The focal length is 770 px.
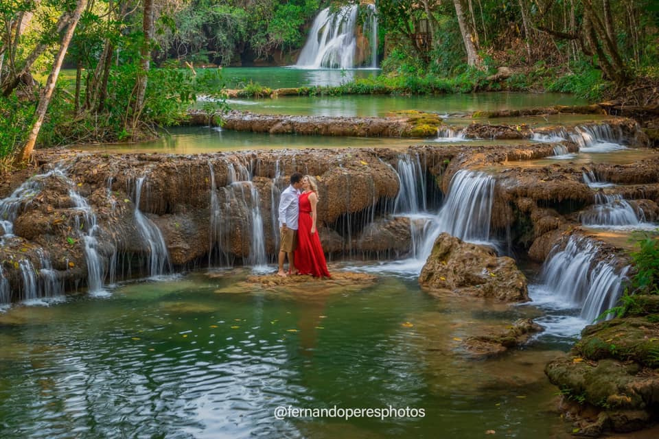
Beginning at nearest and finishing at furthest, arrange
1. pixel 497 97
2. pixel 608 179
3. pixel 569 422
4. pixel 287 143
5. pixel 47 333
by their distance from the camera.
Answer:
pixel 569 422 < pixel 47 333 < pixel 608 179 < pixel 287 143 < pixel 497 97

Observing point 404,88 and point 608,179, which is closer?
point 608,179

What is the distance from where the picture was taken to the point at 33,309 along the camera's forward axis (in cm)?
1034

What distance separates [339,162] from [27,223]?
5133mm

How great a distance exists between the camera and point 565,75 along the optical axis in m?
26.7

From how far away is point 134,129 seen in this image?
1616 cm

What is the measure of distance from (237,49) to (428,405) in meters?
53.5

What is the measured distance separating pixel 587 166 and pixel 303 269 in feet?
16.9

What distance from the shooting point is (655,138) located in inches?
649

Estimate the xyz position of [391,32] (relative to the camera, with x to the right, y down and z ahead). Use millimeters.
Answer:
(2901, -8735, 36000)

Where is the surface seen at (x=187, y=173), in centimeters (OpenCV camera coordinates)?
(-233, -76, 1265)

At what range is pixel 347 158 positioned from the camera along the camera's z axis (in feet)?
44.1

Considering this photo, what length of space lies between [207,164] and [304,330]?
454 centimetres

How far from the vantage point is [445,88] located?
90.5 feet

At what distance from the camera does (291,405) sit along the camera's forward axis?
23.4 ft

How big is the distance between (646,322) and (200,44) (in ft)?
166

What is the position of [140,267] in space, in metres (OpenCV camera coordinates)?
(-2.94, 0.75, 11.98)

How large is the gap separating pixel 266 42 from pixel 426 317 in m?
48.5

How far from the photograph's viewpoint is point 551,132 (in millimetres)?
15969

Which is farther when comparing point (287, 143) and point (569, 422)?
point (287, 143)

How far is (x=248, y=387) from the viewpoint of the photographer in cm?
755

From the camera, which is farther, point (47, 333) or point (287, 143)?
point (287, 143)

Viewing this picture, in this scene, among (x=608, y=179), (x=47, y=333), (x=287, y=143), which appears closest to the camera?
(x=47, y=333)
